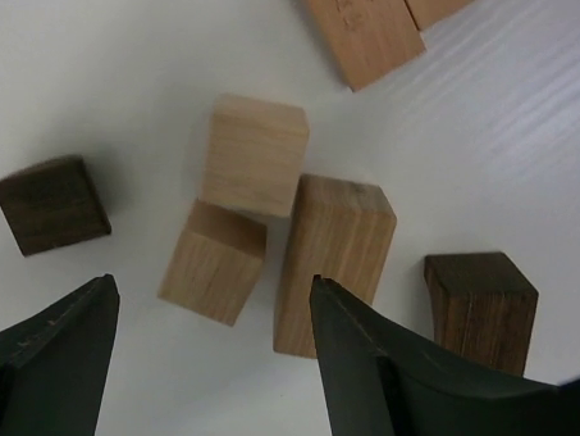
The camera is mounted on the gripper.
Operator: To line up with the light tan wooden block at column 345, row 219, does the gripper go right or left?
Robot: Right
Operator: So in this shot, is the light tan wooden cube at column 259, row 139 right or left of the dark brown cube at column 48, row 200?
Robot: Right
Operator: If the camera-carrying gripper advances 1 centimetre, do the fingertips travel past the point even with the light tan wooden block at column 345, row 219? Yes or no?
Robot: No
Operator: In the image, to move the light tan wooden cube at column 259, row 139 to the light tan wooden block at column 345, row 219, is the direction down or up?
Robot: Down
